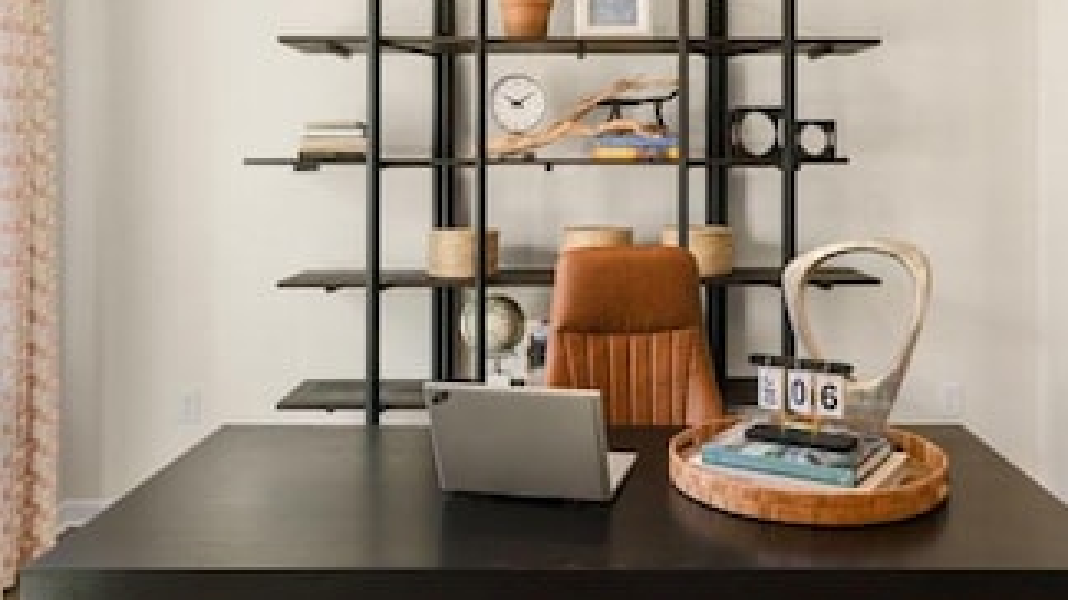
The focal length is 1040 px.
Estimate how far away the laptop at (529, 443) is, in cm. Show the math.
Endpoints: (430, 442), (634, 453)
Real span: about 33.0 cm
Span in the image = sqrt((634 - 430)^2 + (453 - 442)^2) = 204 px
Distance from the camera = focal length * real span / span in the image = 1040 * 33.0 / 204 = 168.2 cm
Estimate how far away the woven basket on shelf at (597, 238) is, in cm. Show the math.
Endpoints: (561, 239), (634, 234)
Real span: about 23.9 cm
Span in the image = sqrt((634 - 561)^2 + (239 - 234)^2) = 73 px
Distance from the camera = focal length * real span / span in the image = 1040 * 23.9 / 73 = 340.5 cm
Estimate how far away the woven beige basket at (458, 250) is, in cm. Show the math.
Endpoints: (427, 253), (499, 253)
Real span: about 23.2 cm
Span in the image = 499 - 427 = 72 px
Distance from the camera = focal length * real span / span in the image = 1040 * 23.2 / 72 = 335.1 cm
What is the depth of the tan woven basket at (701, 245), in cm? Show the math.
Endpoints: (659, 241), (735, 241)
Real span: about 24.7 cm
Span in the image = 735 - 659 = 76 px
Distance from the camera = focal length * real span / span in the image = 1040 * 24.7 / 76 = 338.0 cm
